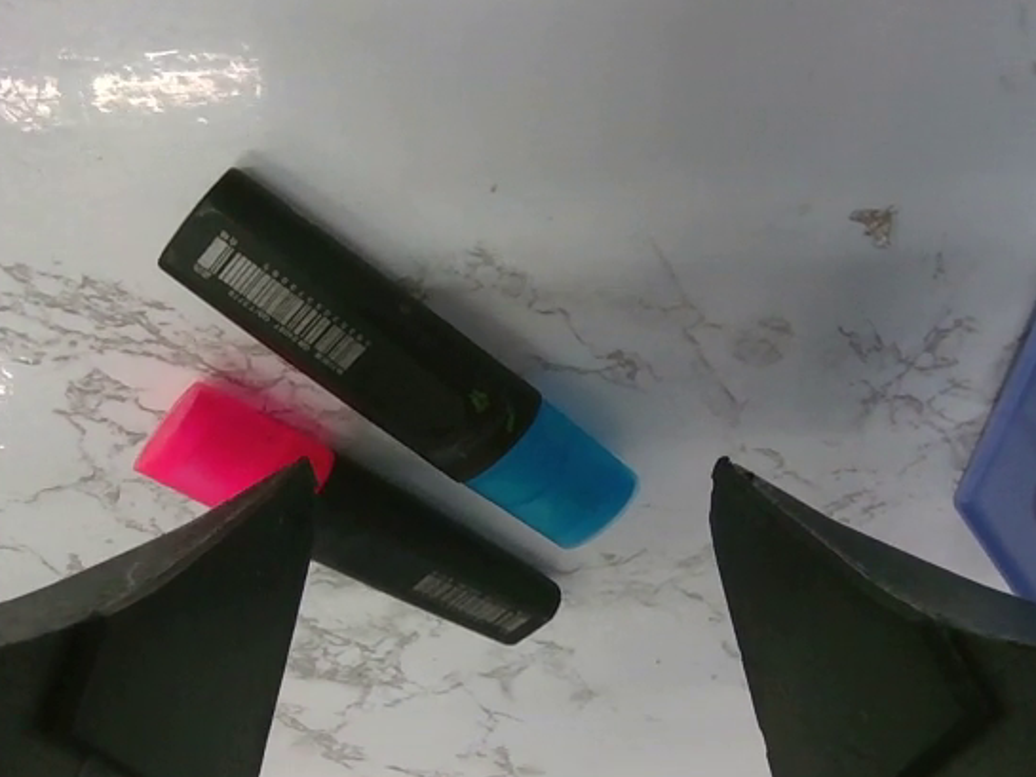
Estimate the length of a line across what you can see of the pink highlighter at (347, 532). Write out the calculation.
True span ≈ 2.3 cm
Endpoints: (331, 566), (376, 476)
Span in pixels = √((376 - 331)² + (566 - 476)²) = 101 px
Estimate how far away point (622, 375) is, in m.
0.16
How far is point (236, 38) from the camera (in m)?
0.12
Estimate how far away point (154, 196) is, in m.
0.13
